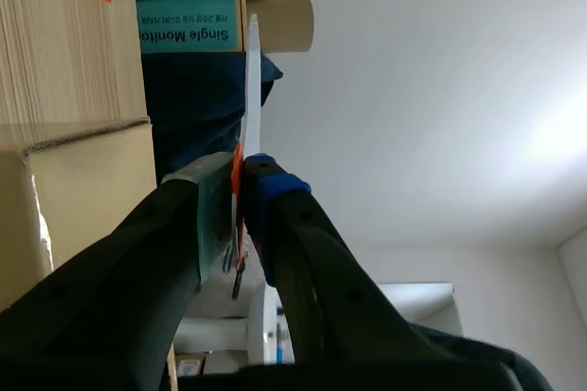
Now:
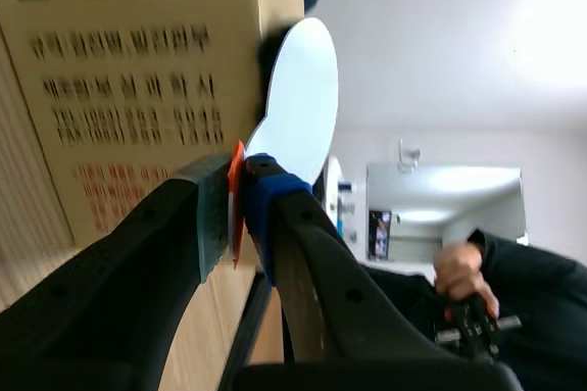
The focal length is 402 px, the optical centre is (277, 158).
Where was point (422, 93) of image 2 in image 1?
[350, 215]
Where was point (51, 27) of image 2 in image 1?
out of view
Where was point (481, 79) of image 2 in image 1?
[401, 201]
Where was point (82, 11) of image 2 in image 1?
out of view
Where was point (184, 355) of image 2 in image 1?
out of view
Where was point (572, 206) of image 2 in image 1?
[502, 318]
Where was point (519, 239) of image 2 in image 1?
hidden
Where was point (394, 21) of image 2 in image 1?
[316, 154]
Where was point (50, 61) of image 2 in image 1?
out of view
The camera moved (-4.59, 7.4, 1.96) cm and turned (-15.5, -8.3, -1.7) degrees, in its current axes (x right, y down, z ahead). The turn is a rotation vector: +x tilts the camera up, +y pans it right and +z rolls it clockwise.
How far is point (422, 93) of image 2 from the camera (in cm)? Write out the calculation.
Match in image 1: (350, 215)
Lens distortion: small
With the camera's turn undone = (350, 215) rotated by (15.5, 8.3, 1.7) degrees = (412, 109)
Shift in y = 109 - 93 = 16 px
Pixels from centre = 109 - 158 = -49 px
Depth = (focal length * move down - pixels from centre * move ahead) / shift = (402 * 7.4 - (-49) * 1.96) / 16 = (2974.8 - (-96.04)) / 16 = 3070.84 / 16 = 191.9 cm
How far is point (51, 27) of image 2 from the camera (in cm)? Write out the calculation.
Match in image 1: out of view, so can't triangulate
Depth ~ 14.2 cm
